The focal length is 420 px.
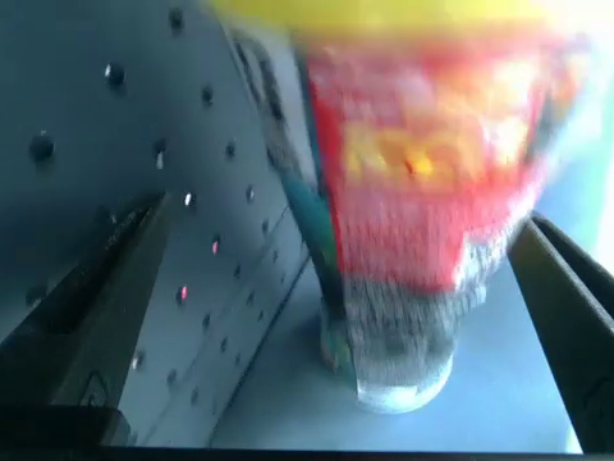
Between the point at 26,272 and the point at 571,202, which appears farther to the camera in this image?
the point at 571,202

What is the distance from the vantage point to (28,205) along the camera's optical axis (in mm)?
89

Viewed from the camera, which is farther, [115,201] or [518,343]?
[518,343]

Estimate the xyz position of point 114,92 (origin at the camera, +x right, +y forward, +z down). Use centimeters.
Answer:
(-4.7, 10.0, -3.3)

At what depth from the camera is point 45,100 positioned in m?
0.09

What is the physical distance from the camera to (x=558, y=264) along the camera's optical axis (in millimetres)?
96

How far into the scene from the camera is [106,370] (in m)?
0.09

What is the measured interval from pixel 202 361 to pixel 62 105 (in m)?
0.12

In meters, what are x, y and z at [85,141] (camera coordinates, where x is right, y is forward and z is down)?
(-0.052, 0.097, -0.021)

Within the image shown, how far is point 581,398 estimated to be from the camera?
0.292 ft

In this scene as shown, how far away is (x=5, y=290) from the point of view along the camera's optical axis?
0.293ft

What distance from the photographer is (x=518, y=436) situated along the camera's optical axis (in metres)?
0.19

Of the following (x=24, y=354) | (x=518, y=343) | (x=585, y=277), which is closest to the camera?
(x=24, y=354)

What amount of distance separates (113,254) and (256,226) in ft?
0.29

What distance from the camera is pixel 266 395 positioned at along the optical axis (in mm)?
211

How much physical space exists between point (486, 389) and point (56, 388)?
0.20 metres

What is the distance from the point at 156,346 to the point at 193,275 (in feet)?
0.09

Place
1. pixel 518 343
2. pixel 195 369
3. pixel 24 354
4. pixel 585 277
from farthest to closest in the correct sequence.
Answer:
pixel 518 343
pixel 195 369
pixel 585 277
pixel 24 354

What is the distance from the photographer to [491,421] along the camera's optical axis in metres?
0.20

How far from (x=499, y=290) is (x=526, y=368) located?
1.74 inches

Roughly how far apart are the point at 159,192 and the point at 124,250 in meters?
0.03

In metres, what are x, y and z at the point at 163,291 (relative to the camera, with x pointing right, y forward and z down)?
(-0.048, 0.137, 0.020)

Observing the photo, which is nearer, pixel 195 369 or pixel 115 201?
pixel 115 201
